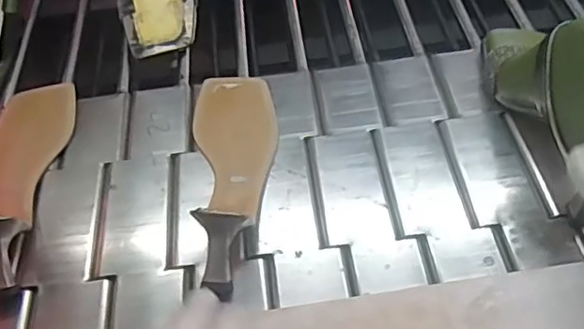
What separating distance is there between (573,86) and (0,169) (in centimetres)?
50.0

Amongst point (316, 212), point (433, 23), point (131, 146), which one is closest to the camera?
point (316, 212)

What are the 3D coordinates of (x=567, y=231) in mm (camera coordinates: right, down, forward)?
(223, 54, 494)

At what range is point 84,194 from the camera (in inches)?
21.77

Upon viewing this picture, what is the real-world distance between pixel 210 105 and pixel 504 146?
11.24 inches

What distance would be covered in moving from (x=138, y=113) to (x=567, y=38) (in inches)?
15.77

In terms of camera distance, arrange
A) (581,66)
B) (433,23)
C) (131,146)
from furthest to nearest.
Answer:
(433,23) → (131,146) → (581,66)

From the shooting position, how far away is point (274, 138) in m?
0.582

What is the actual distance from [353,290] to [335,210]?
0.257 ft

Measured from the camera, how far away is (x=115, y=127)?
23.99 inches

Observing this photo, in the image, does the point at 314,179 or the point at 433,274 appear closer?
the point at 433,274

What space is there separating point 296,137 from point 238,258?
0.458 ft

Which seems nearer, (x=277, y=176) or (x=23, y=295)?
(x=23, y=295)

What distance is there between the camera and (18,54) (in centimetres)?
70.3

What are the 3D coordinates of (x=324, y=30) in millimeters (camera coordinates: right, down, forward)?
(54, -225, 1025)

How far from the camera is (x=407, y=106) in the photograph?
0.602m

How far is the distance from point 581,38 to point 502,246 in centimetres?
17.1

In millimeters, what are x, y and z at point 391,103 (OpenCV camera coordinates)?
(99, -60, 607)

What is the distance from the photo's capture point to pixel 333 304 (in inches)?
16.19

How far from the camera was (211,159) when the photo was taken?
1.849ft

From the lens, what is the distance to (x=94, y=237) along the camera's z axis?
0.528m

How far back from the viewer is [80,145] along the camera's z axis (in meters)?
0.597
